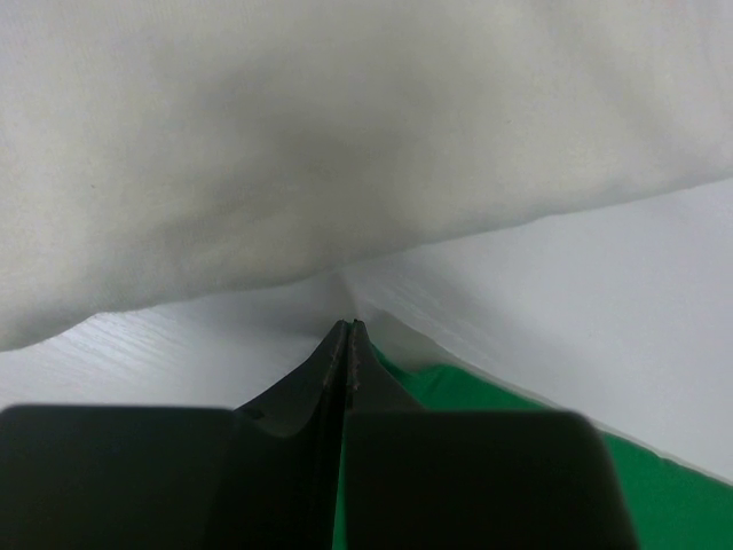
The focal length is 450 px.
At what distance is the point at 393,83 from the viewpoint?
0.308 ft

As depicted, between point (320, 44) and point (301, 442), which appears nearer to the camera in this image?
point (301, 442)

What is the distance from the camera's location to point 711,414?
20.4cm

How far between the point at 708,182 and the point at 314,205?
0.15 metres

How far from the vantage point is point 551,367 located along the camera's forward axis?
176 millimetres

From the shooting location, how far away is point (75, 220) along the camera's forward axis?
79 mm

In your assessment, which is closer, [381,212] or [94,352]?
[381,212]

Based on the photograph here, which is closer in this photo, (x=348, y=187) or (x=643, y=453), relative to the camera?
(x=348, y=187)

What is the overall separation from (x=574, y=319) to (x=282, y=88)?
0.450ft

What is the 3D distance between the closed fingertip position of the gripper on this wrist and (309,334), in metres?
0.01

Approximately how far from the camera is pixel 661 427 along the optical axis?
19.9 cm

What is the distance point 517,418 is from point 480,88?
8.6 cm

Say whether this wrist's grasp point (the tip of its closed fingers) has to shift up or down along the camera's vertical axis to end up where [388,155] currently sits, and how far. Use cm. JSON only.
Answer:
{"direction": "up", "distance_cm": 4.4}

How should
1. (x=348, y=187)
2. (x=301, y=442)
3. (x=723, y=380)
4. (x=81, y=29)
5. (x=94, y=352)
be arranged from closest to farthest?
(x=301, y=442)
(x=81, y=29)
(x=348, y=187)
(x=94, y=352)
(x=723, y=380)

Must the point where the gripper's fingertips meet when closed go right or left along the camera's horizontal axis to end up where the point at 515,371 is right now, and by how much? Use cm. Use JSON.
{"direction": "right", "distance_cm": 6.4}

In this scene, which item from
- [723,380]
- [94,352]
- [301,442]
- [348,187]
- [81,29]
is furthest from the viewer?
[723,380]

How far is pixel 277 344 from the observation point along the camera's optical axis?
14.9cm

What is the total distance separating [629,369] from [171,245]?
18.1cm

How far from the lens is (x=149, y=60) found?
77 mm

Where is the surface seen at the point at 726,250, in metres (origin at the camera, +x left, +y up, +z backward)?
(-0.142, 0.011, -0.175)

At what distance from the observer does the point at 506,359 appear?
170mm

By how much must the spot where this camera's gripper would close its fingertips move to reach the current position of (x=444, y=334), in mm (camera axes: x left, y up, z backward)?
(-34, -3, -11)

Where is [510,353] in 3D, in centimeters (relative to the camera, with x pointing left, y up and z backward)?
(-5.4, -2.8, -17.0)

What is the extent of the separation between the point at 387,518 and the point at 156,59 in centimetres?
8.2

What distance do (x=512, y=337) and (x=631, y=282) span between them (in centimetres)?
5.1

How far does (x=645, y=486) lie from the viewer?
0.21 m

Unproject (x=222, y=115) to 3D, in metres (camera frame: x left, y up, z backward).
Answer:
(0.027, 0.031, -0.084)
